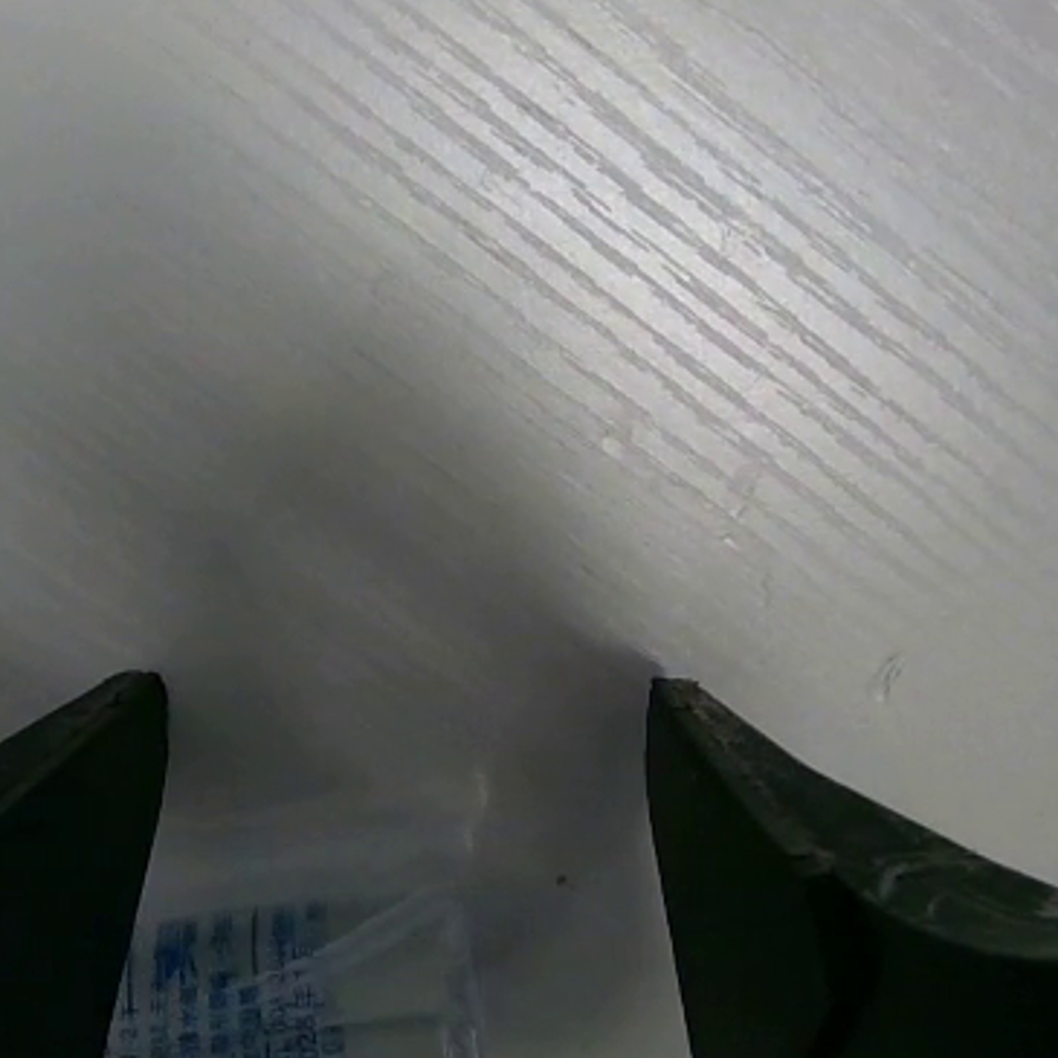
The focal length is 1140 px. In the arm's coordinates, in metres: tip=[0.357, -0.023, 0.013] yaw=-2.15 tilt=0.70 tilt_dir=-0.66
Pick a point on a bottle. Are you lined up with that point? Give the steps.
Bottle: at (294, 1030)
Going straight down, the gripper lands at: (400, 696)
Offset right in the image ≈ -0.016 m
Offset up in the image ≈ -0.049 m
Image right, in the arm's axes = (cos(yaw), sin(yaw)) = (cos(-2.15), sin(-2.15)) = (-0.547, -0.837)
Image up, in the arm's axes = (-sin(yaw), cos(yaw)) = (0.837, -0.547)
Move = offset right * image right + offset up * image up = -0.016 * (-0.547, -0.837) + (-0.049) * (0.837, -0.547) = (-0.032, 0.040) m
Target = tip + move = (0.357, -0.023) + (-0.032, 0.040) = (0.325, 0.017) m
Length of the move = sqrt((-0.032)^2 + 0.040^2) = 0.051 m
Lined up (within 0.02 m)? 0.051 >= 0.02, so no
